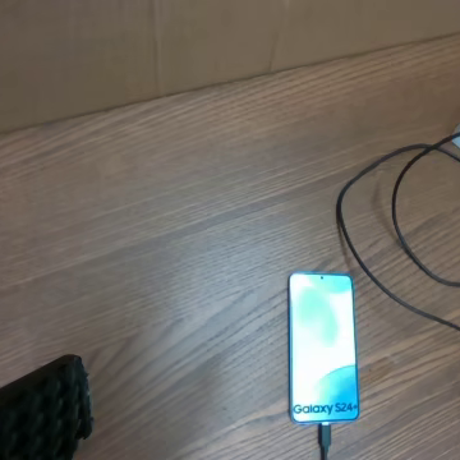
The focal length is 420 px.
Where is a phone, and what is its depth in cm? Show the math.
Position in the image: (323, 385)
Opposite edges: (323, 274), (323, 421)
Apparent size = 421 - 274 = 147 px
Actual size ~ 15.6 cm
Depth = focal length * actual size / apparent size = 420 * 15.6 / 147 = 44.6 cm
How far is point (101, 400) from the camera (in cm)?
39.8
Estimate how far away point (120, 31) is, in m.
0.39
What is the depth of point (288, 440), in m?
0.43
